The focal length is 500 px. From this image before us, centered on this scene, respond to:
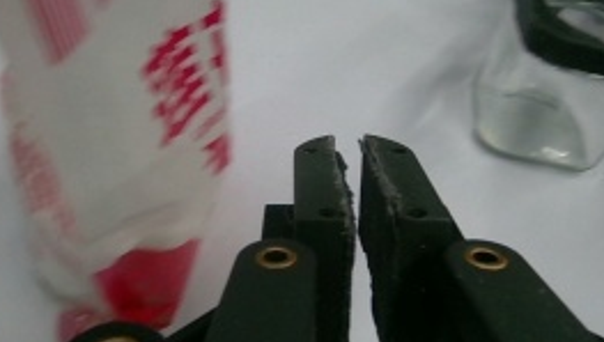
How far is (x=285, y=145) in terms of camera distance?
26.7 cm

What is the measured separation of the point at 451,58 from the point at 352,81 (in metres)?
0.081

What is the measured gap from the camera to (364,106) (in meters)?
0.295

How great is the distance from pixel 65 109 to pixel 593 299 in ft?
0.763

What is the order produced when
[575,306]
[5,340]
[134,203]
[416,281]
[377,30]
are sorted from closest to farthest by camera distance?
[416,281] < [134,203] < [5,340] < [575,306] < [377,30]

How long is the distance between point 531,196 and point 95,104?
0.757 feet

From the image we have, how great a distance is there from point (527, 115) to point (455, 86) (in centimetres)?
6.7

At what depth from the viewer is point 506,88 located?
0.262m

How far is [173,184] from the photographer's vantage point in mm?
142

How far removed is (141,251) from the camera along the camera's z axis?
14.6 cm

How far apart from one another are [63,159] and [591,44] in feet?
0.723

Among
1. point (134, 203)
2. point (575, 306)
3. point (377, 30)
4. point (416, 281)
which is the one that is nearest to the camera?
point (416, 281)

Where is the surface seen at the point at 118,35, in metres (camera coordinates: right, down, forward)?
(-0.041, -0.030, 0.109)

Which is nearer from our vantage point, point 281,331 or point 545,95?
point 281,331

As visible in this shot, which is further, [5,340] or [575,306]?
[575,306]

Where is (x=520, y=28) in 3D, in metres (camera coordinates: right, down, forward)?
(0.109, -0.071, 0.244)

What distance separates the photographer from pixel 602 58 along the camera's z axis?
221 millimetres

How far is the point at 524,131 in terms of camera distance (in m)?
0.270

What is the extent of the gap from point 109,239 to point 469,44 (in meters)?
0.300

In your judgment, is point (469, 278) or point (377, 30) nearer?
point (469, 278)

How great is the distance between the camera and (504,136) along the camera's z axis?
278 mm

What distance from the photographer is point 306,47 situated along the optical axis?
327 mm

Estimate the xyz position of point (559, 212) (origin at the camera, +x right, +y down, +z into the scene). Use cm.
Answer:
(13.5, 2.1, 26.1)
